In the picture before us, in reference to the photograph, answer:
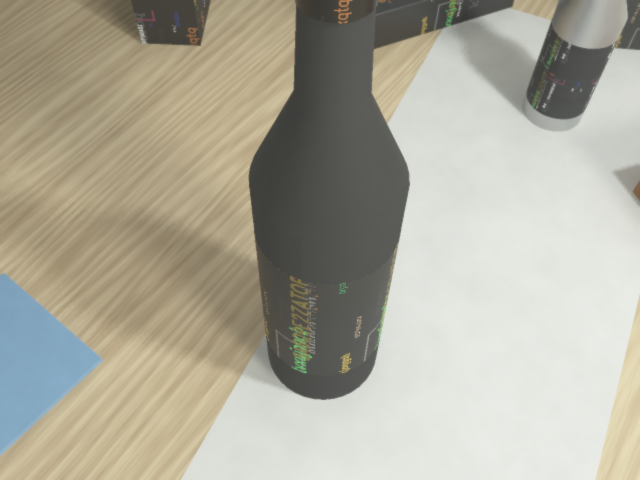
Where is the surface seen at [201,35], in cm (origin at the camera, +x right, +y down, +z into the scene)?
(-11.4, -19.6, 65.2)

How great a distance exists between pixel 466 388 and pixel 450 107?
0.266m

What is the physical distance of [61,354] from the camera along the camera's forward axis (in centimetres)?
46.3

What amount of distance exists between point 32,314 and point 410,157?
31.9 cm

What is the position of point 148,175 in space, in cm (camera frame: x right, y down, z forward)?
(-14.1, -5.3, 56.0)

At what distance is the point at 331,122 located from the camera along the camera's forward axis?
0.269 metres

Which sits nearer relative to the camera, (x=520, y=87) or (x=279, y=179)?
(x=279, y=179)

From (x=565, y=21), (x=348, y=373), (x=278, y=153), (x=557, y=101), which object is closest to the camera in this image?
(x=278, y=153)

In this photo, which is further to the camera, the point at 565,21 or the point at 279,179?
the point at 565,21

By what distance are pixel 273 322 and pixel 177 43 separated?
0.366 meters

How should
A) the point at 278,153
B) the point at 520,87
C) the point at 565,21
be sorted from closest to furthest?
the point at 278,153 < the point at 565,21 < the point at 520,87

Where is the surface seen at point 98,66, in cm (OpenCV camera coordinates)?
(-20.6, -16.2, 63.3)

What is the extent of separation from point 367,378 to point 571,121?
29.7 cm

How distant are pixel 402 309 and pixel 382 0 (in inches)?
12.02

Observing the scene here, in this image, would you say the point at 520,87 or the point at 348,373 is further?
the point at 520,87

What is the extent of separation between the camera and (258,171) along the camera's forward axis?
30.6 centimetres

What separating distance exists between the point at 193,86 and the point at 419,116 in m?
0.207

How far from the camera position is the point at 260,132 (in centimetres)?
58.9

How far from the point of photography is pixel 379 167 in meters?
0.289

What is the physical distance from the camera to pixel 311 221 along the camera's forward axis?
29.4cm

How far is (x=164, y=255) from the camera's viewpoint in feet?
1.691

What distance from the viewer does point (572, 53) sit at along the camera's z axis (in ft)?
1.729

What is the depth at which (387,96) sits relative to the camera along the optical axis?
616mm
